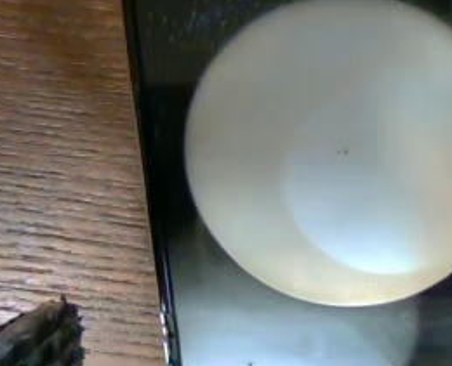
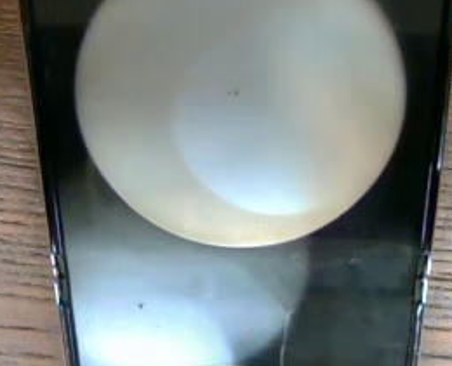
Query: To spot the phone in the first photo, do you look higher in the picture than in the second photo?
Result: no
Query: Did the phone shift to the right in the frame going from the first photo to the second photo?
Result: no
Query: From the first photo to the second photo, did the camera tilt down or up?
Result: down
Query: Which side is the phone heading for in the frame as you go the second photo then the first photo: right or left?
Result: right
